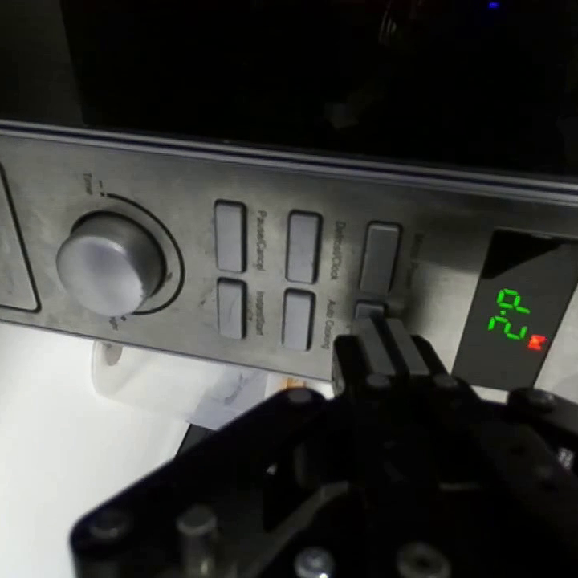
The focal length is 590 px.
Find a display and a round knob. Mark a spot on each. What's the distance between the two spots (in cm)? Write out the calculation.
Display: at (521, 313), depth ≈ 15.9 cm
Round knob: at (111, 264), depth ≈ 17.4 cm
Gap in the image plane ≈ 11.6 cm
Depth gap = 17.4 - 15.9 = 1.5 cm
Straight-line distance = √(gap in the image plane² + depth gap²) = √(11.6² + 1.5²) = 11.7 cm
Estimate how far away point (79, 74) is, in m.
0.151
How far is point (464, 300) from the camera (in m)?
0.162
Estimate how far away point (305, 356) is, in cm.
18.9
